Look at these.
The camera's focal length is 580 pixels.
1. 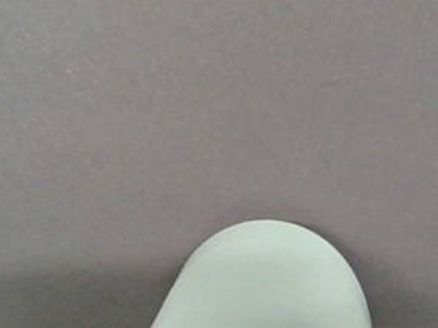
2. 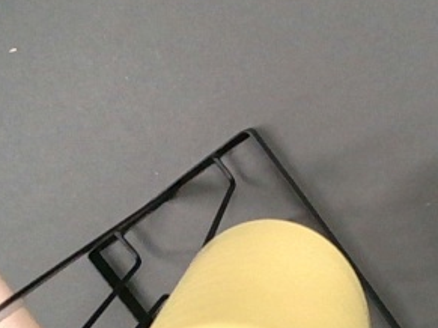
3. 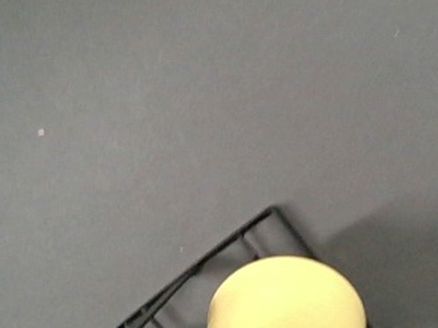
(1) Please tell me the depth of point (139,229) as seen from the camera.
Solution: From the viewpoint of this photo, point (139,229) is 0.369 metres away.
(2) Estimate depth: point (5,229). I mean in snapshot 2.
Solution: The z-distance from the camera to point (5,229) is 0.390 metres.
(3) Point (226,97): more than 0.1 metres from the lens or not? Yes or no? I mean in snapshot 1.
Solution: yes
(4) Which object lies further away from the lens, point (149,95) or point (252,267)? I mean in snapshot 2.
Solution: For point (149,95) versus point (252,267), the deeper object is point (149,95).
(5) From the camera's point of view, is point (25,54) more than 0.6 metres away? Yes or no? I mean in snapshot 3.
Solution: no
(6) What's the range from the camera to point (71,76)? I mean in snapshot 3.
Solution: Point (71,76) has a depth from the camera of 0.368 metres.
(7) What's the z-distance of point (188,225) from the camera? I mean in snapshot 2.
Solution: The camera's distance to point (188,225) comes out to 0.360 metres.
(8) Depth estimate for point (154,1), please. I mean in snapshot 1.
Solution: The camera's distance to point (154,1) comes out to 0.196 metres.
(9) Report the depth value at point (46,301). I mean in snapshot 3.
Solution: Measured from the camera, point (46,301) is 0.391 metres away.
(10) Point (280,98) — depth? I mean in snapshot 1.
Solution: Looking through the camera, point (280,98) is about 0.192 metres away.
